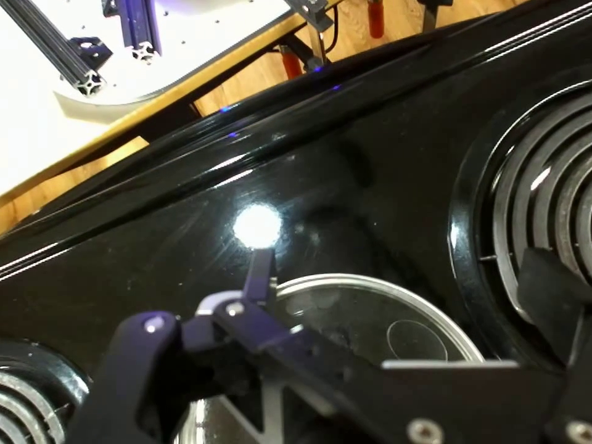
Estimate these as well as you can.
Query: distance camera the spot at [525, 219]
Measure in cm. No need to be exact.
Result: That's 26 cm.
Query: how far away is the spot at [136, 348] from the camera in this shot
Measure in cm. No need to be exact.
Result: I'd estimate 10 cm.
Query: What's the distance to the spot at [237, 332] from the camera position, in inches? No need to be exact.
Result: 4 in, roughly.
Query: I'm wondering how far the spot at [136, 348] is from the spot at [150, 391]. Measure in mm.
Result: Roughly 15 mm.
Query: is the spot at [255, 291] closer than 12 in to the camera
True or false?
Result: true
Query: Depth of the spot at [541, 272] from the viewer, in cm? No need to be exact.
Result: Maybe 14 cm.
